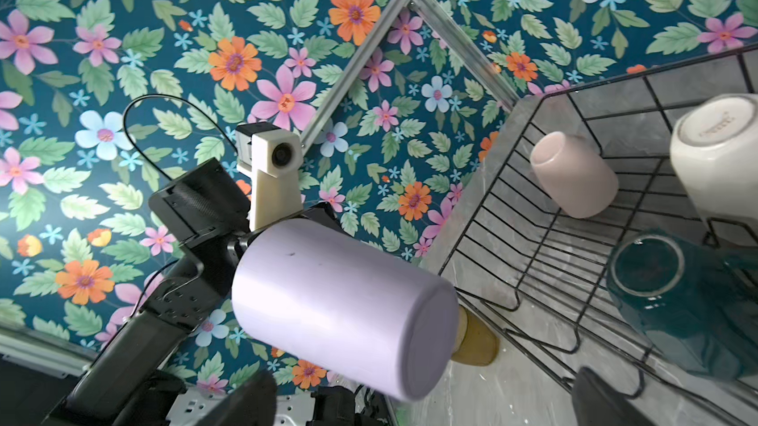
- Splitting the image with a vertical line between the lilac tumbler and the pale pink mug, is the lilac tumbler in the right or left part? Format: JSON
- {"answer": "left"}
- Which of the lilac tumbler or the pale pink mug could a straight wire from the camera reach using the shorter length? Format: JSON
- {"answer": "the lilac tumbler"}
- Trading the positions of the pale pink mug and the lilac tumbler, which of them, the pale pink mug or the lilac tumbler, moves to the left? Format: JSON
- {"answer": "the pale pink mug"}
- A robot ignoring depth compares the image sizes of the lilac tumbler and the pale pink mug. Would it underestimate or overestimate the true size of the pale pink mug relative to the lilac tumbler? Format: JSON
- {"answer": "underestimate"}
